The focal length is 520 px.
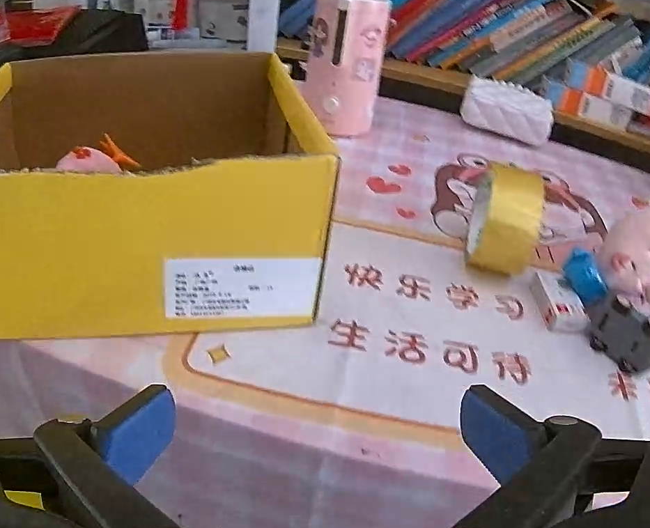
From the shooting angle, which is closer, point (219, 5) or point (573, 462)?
point (573, 462)

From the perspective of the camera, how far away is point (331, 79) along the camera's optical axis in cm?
53.8

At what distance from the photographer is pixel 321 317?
333 mm

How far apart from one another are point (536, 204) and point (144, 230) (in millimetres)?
265

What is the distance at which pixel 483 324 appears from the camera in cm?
34.8

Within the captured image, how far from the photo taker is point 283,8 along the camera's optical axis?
2.489ft

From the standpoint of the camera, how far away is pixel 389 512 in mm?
266

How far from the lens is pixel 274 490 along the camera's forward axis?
0.919 ft

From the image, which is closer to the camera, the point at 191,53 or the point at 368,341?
the point at 368,341

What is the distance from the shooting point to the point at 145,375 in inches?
10.80

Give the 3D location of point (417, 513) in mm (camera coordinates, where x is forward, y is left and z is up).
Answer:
(261, -52, -138)

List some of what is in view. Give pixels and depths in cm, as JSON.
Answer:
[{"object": "bookshelf", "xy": [543, 15], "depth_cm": 67.7}, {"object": "small white box", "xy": [557, 302], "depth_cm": 35.4}, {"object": "white label", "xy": [242, 288], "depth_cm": 29.1}, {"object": "pink cylinder container", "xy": [345, 60], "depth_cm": 52.2}, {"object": "pink pig plush", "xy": [648, 252], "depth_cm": 35.4}, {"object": "dark toy car", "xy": [623, 339], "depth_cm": 31.9}]

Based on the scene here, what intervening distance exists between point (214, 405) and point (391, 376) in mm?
104

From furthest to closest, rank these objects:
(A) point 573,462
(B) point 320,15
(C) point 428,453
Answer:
(B) point 320,15 > (C) point 428,453 > (A) point 573,462

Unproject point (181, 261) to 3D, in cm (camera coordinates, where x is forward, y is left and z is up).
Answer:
(26.9, 7.6, 0.1)

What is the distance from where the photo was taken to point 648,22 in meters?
0.673

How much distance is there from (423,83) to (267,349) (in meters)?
0.556

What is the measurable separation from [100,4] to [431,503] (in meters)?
0.998
